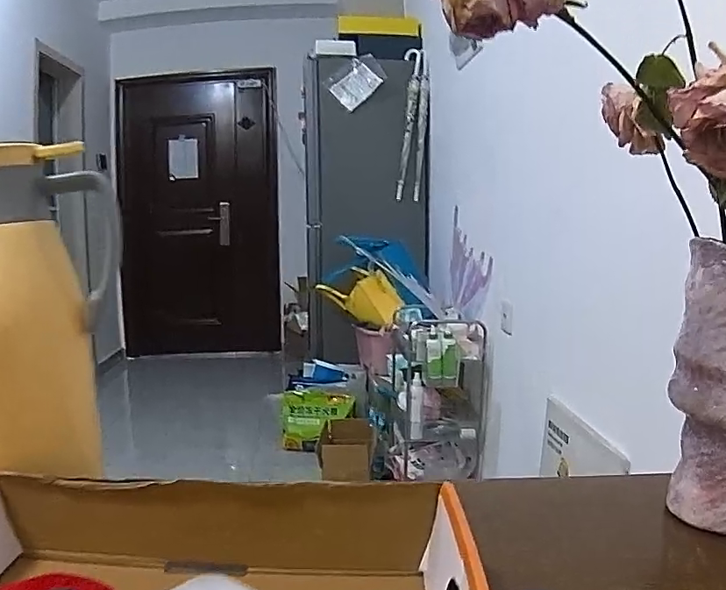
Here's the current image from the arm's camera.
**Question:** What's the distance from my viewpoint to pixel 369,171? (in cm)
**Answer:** 302.0 centimeters.

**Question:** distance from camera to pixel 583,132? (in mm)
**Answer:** 1338 millimeters.

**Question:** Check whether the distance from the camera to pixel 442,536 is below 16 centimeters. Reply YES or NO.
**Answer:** NO.

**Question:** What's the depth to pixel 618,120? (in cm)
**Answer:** 52.8 centimeters.

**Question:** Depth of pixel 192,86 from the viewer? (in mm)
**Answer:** 4524 millimeters.

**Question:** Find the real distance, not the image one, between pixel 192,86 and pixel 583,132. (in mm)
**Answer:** 3792 millimeters.

